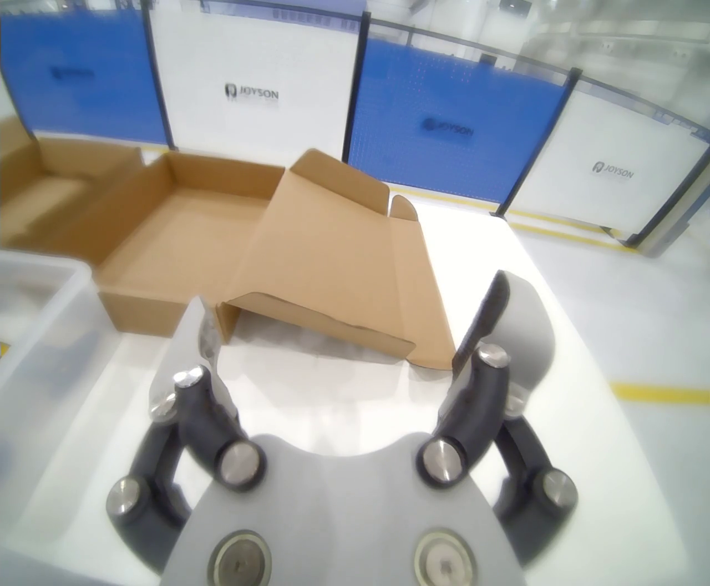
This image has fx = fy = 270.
Q1. Camera-to-pixel [283, 205] range (m)?
A1. roughly 0.39 m

Q2. Would you say pixel [183, 303] or pixel [457, 196] is farther from the camera?
A2. pixel [457, 196]

Q3. Need depth of pixel [579, 289] from the camera. [m]
A3. roughly 1.92 m

Q4. Find out if pixel [544, 194] is farther than 6 m from the camera
Return a boolean.
A4. false

Q5. Please determine whether pixel [426, 48] is closer to the camera than pixel [171, 186]. Return a boolean.
A5. false

Q6. How much is the distance from pixel [171, 186] to pixel [544, 194] (m)?
A6. roughly 2.96 m

